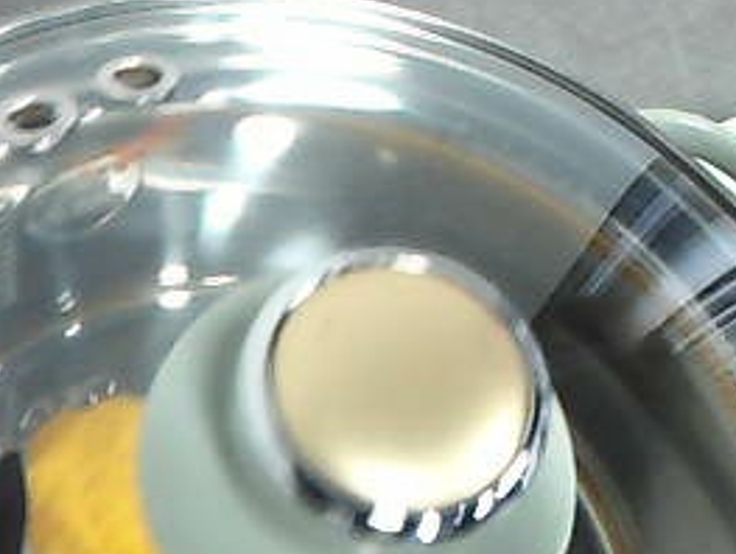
(1) Could you estimate how far the spot at <717, 228> is from the camera? (in centimeters) Tell me briefly.
Solution: Maybe 28.2 cm.
(2) What distance separates the spot at <603, 1> from the spot at <717, 228>? (in centimeters) Tell me briefly.
Solution: Looks like 25.2 cm.
(3) Need to know how much deeper the spot at <384, 183> is than the spot at <166, 404>. (in centimeters) Tell me briefly.
Solution: About 9.5 cm further away.
(4) Which is the more faraway one, the spot at <57, 362> or the spot at <538, 12>? Answer in a sentence.
Solution: The spot at <538, 12> is more distant.
